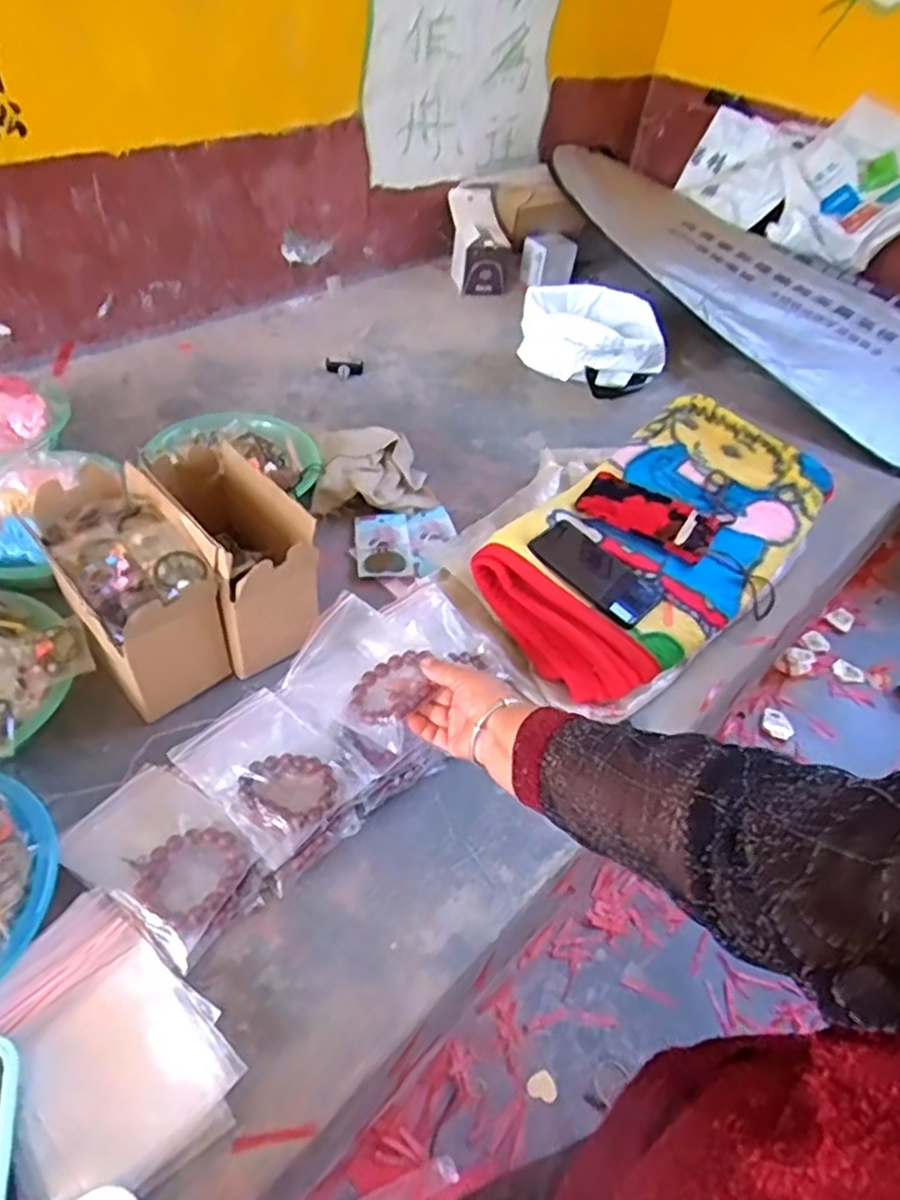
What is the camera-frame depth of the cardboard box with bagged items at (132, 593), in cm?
77.2
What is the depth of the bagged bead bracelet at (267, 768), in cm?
69.1
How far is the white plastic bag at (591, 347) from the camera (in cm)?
137.8
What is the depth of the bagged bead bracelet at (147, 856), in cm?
63.2
